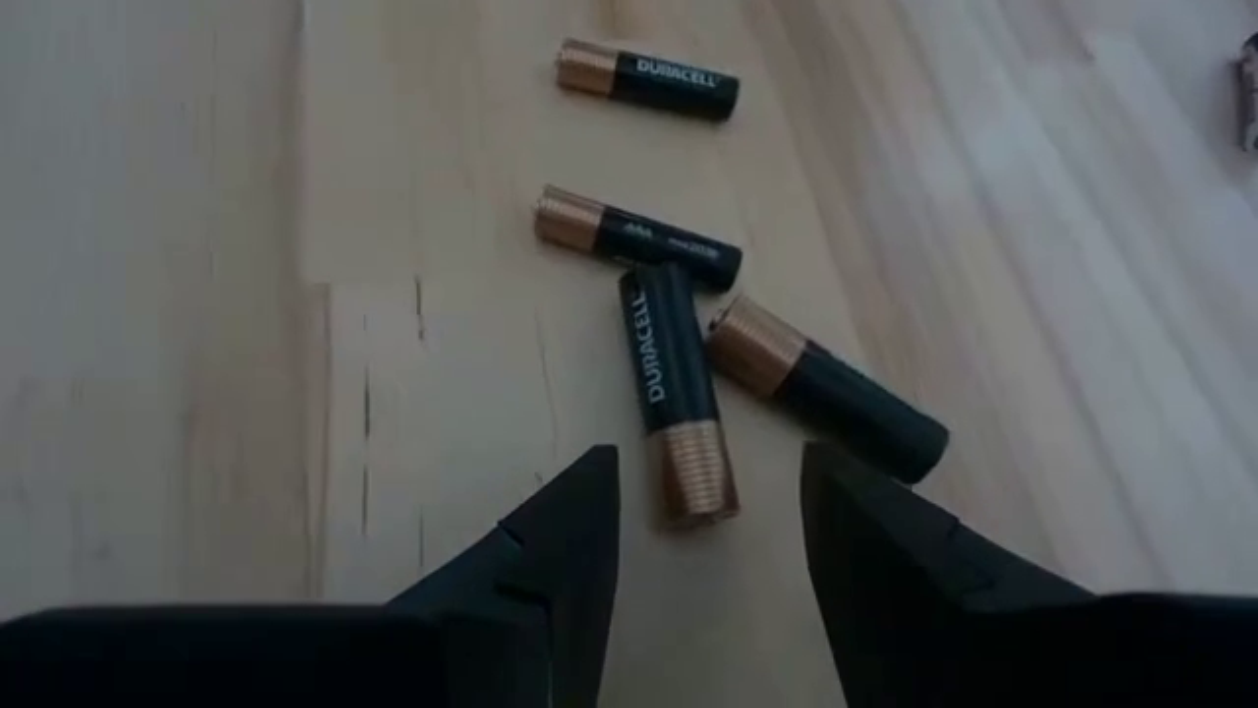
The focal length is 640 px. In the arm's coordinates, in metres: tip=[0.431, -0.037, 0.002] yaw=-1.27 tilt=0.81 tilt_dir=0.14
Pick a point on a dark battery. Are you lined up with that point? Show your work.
Dark battery: at (688, 453)
Going straight down, the gripper lands at: (694, 464)
Offset right in the image ≈ -0.002 m
Offset up in the image ≈ 0.002 m
Image right, in the arm's axes = (cos(yaw), sin(yaw)) = (cos(-1.27), sin(-1.27)) = (0.296, -0.955)
Image up, in the arm's axes = (-sin(yaw), cos(yaw)) = (0.955, 0.296)
Move = offset right × image right + offset up × image up = -0.002 × (0.296, -0.955) + 0.002 × (0.955, 0.296) = (0.001, 0.003) m
New position = tip + move = (0.431, -0.037) + (0.001, 0.003) = (0.432, -0.034) m
Distance to move = √(0.001² + 0.003²) = 0.003 m
Lined up (within 0.02 m)? 0.003 < 0.02, so yes
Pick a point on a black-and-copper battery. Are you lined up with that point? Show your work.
Black-and-copper battery: at (761, 353)
Going straight down, the gripper lands at: (694, 464)
Offset right in the image ≈ 0.013 m
Offset up in the image ≈ 0.022 m
Image right, in the arm's axes = (cos(yaw), sin(yaw)) = (cos(-1.27), sin(-1.27)) = (0.296, -0.955)
Image up, in the arm's axes = (-sin(yaw), cos(yaw)) = (0.955, 0.296)
Move = offset right × image right + offset up × image up = 0.013 × (0.296, -0.955) + 0.022 × (0.955, 0.296) = (0.025, -0.006) m
New position = tip + move = (0.431, -0.037) + (0.025, -0.006) = (0.456, -0.043) m
Distance to move = √(0.025² + (-0.006)²) = 0.026 m
Lined up (within 0.02 m)? 0.026 ≥ 0.02, so no
